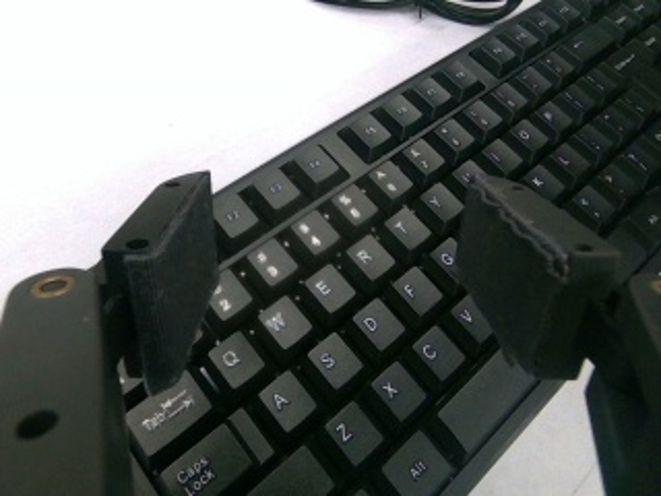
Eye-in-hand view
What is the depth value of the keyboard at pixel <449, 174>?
~18.3 cm

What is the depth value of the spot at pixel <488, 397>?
~14.3 cm

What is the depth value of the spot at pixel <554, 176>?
~18.6 cm

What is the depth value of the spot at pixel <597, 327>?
~7.5 cm

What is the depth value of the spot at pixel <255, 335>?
~14.1 cm

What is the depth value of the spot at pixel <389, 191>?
~16.9 cm

